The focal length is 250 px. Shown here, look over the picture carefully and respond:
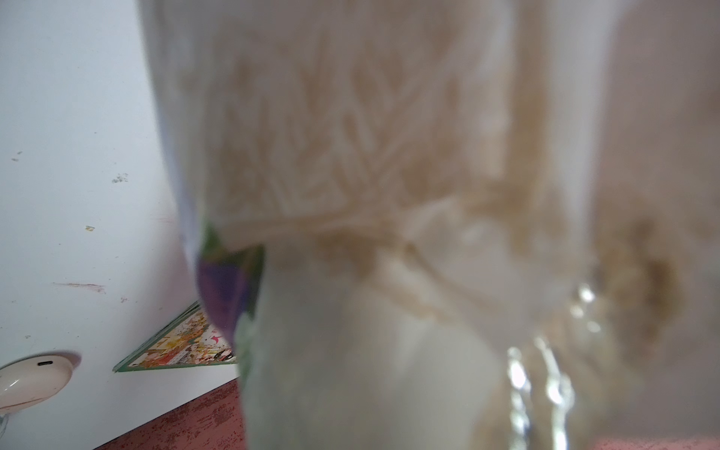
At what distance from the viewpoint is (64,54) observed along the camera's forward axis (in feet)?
0.387

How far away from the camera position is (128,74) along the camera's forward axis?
136 millimetres

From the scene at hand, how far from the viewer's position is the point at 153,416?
41.1 cm

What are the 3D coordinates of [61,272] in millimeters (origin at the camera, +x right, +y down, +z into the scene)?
(-211, 35, 180)

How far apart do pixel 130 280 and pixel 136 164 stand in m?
0.112

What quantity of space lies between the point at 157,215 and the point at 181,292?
0.352ft

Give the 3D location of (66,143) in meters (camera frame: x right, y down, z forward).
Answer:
(-0.159, -0.039, 0.138)

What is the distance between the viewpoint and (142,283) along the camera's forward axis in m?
0.228

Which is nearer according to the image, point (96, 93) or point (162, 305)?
point (96, 93)

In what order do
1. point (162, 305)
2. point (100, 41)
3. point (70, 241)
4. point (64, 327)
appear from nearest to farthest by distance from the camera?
1. point (100, 41)
2. point (70, 241)
3. point (64, 327)
4. point (162, 305)

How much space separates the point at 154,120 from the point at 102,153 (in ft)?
0.113

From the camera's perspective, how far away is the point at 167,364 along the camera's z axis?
331 millimetres

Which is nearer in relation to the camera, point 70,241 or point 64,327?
point 70,241

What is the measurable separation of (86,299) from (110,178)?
114 millimetres

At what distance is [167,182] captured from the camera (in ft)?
0.602

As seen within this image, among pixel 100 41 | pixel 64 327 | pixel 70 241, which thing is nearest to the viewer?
pixel 100 41

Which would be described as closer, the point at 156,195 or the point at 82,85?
the point at 82,85

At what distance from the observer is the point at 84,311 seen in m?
0.211

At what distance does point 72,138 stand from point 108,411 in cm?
36.7

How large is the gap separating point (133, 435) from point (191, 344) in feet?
0.926

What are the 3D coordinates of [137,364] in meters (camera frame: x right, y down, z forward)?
(-0.253, 0.155, 0.292)

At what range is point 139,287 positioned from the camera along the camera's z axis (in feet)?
0.755

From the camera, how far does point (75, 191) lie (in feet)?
0.507
